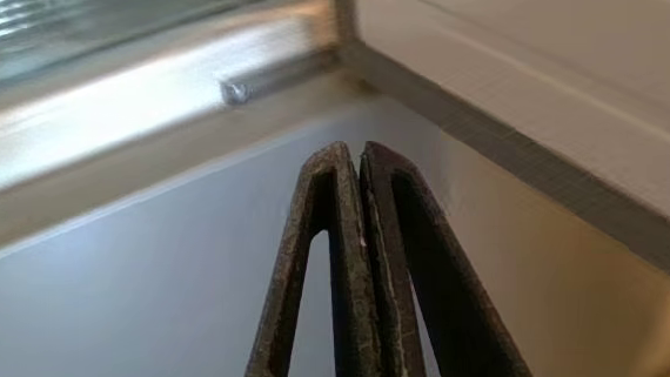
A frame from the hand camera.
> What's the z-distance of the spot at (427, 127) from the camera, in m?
0.597 metres.
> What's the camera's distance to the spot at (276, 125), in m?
0.502 metres.
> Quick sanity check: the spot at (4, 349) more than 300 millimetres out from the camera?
Yes.
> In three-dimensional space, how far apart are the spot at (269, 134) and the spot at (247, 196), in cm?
4.7 centimetres.
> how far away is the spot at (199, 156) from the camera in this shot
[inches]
18.9 inches.
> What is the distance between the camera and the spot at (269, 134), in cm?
49.9 centimetres.
